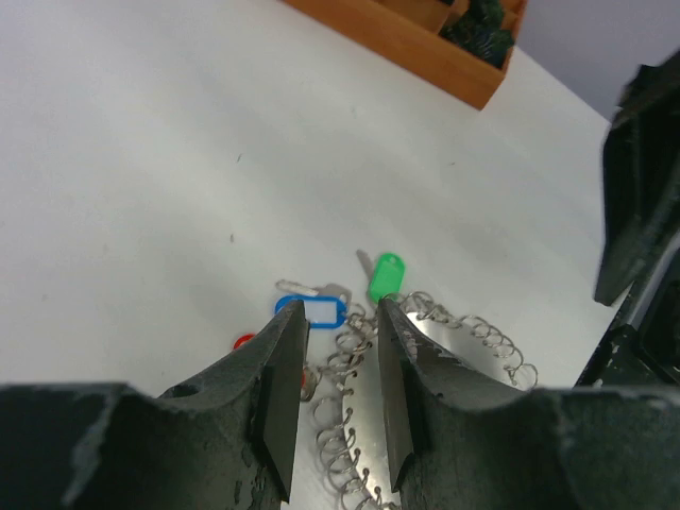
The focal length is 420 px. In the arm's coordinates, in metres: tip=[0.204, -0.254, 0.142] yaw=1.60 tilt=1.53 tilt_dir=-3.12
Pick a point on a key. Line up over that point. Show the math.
Key: pixel (284, 286)
Where the gripper would land: (284, 409)
Gap right in the picture: about -0.009 m
Gap up in the picture: about 0.080 m
Picture right, in the arm's axes = (cos(yaw), sin(yaw)) = (cos(1.60), sin(1.60)) = (-0.029, 1.000)
Picture up, in the arm's axes = (-sin(yaw), cos(yaw)) = (-1.000, -0.029)
Move = gap right * picture right + gap up * picture up = -0.009 * (-0.029, 1.000) + 0.080 * (-1.000, -0.029) = (-0.080, -0.011) m
Target = tip + move = (0.204, -0.254) + (-0.080, -0.011) = (0.124, -0.265) m
Distance to move = sqrt((-0.080)^2 + (-0.011)^2) = 0.081 m
Lined up before the move (within 0.02 m)? 0.081 >= 0.02, so no
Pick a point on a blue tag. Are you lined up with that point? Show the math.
Blue tag: pixel (341, 308)
Where the gripper would land: (284, 409)
Gap right in the picture: about 0.033 m
Gap up in the picture: about 0.069 m
Picture right, in the arm's axes = (cos(yaw), sin(yaw)) = (cos(1.60), sin(1.60)) = (-0.029, 1.000)
Picture up, in the arm's axes = (-sin(yaw), cos(yaw)) = (-1.000, -0.029)
Move = gap right * picture right + gap up * picture up = 0.033 * (-0.029, 1.000) + 0.069 * (-1.000, -0.029) = (-0.070, 0.031) m
Target = tip + move = (0.204, -0.254) + (-0.070, 0.031) = (0.134, -0.223) m
Distance to move = sqrt((-0.070)^2 + 0.031^2) = 0.077 m
Lined up (within 0.02 m)? 0.077 >= 0.02, so no
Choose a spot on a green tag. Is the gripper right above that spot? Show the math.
Green tag: pixel (388, 275)
Where the gripper would land: (284, 409)
Gap right in the picture: about 0.068 m
Gap up in the picture: about 0.101 m
Picture right, in the arm's axes = (cos(yaw), sin(yaw)) = (cos(1.60), sin(1.60)) = (-0.029, 1.000)
Picture up, in the arm's axes = (-sin(yaw), cos(yaw)) = (-1.000, -0.029)
Move = gap right * picture right + gap up * picture up = 0.068 * (-0.029, 1.000) + 0.101 * (-1.000, -0.029) = (-0.103, 0.065) m
Target = tip + move = (0.204, -0.254) + (-0.103, 0.065) = (0.101, -0.189) m
Distance to move = sqrt((-0.103)^2 + 0.065^2) = 0.122 m
Lined up (within 0.02 m)? 0.122 >= 0.02, so no
